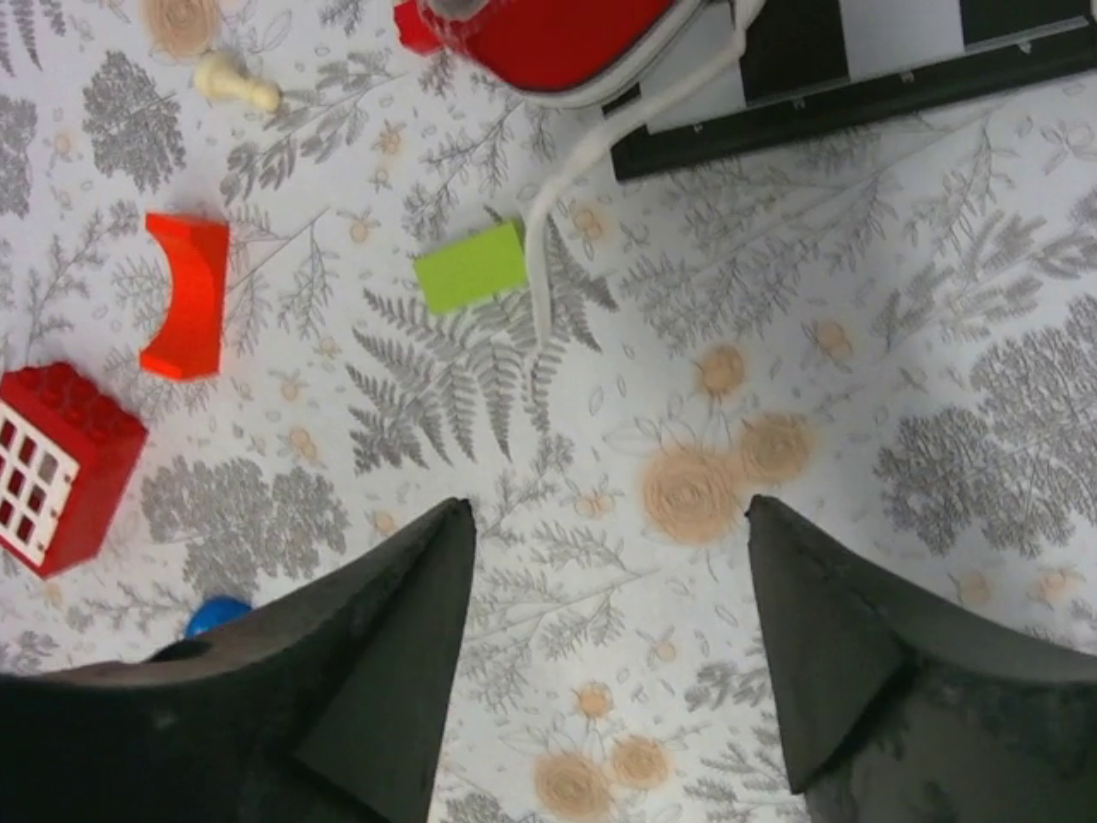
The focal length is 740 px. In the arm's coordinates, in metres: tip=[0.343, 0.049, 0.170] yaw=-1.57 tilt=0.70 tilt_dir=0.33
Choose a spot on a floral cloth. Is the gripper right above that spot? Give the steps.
Floral cloth: at (952, 324)
Where the gripper would land: (721, 379)
Offset right in the picture: about 0.086 m
Offset up in the picture: about 0.024 m
Picture right, in the arm's axes = (cos(yaw), sin(yaw)) = (cos(-1.57), sin(-1.57)) = (0.001, -1.000)
Picture up, in the arm's axes = (-sin(yaw), cos(yaw)) = (1.000, 0.001)
Move = offset right * picture right + offset up * picture up = 0.086 * (0.001, -1.000) + 0.024 * (1.000, 0.001) = (0.024, -0.086) m
Goal = tip + move = (0.343, 0.049) + (0.024, -0.086) = (0.367, -0.037) m
Length of the move = sqrt(0.024^2 + (-0.086)^2) = 0.089 m
Lined up (within 0.02 m)? 0.089 >= 0.02, so no
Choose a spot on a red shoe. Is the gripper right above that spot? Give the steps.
Red shoe: at (568, 50)
Where the gripper would land: (721, 379)
Offset right in the picture: about -0.040 m
Offset up in the picture: about 0.113 m
Picture right, in the arm's axes = (cos(yaw), sin(yaw)) = (cos(-1.57), sin(-1.57)) = (0.001, -1.000)
Picture up, in the arm's axes = (-sin(yaw), cos(yaw)) = (1.000, 0.001)
Move = offset right * picture right + offset up * picture up = -0.040 * (0.001, -1.000) + 0.113 * (1.000, 0.001) = (0.113, 0.040) m
Goal = tip + move = (0.343, 0.049) + (0.113, 0.040) = (0.456, 0.089) m
Length of the move = sqrt(0.113^2 + 0.040^2) = 0.120 m
Lined up (within 0.02 m)? 0.120 >= 0.02, so no
